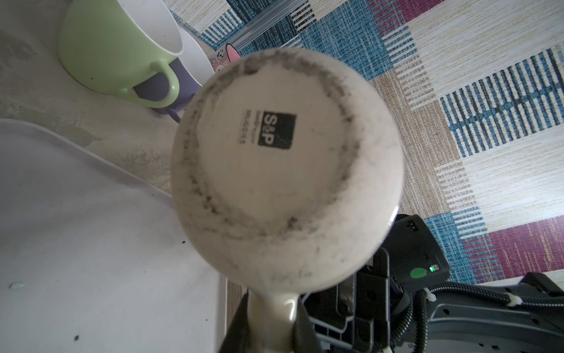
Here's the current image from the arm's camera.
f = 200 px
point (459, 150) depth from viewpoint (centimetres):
51.6
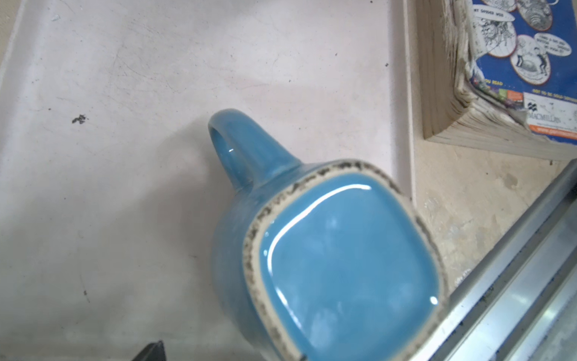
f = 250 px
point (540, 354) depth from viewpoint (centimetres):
19.5
